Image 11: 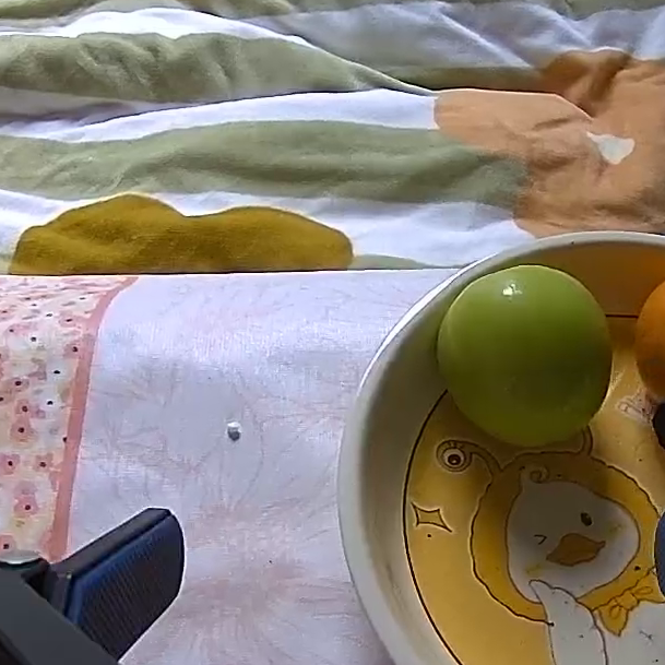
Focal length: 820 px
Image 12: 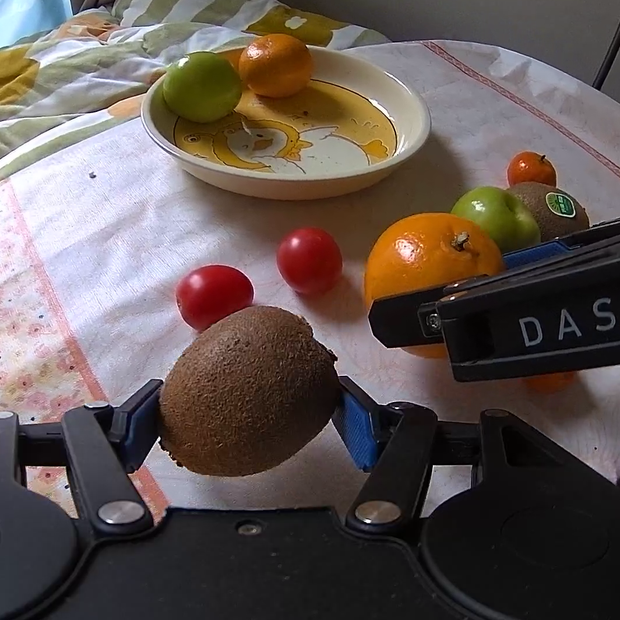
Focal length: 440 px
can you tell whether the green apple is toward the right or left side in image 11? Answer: right
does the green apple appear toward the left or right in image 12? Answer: left
